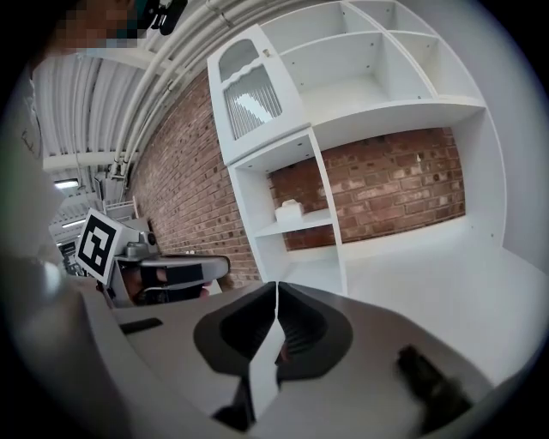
**Question:** What's the range from the camera to the spot at pixel (325, 285)? Round it.
**Answer:** 0.41 meters

**Question:** What's the range from the camera to the spot at pixel (308, 249)? Round it.
**Answer:** 0.62 meters

**Question:** What's the range from the camera to the spot at pixel (243, 233)? Round it.
**Answer:** 0.86 meters

**Question:** What's the range from the camera to the spot at pixel (232, 153)? Round it.
**Answer:** 0.38 meters

**Question:** What's the range from the camera to the spot at pixel (239, 268)? Round it.
**Answer:** 0.94 meters

**Question:** What's the range from the camera to the spot at pixel (365, 257)? Round it.
**Answer:** 0.50 meters

**Question:** For this image, determine the depth of the spot at pixel (281, 197). Round it.
**Answer:** 0.70 meters

**Question:** What is the Euclidean distance between the spot at pixel (325, 285) and the spot at pixel (239, 268)? Round it.
**Answer:** 0.72 meters

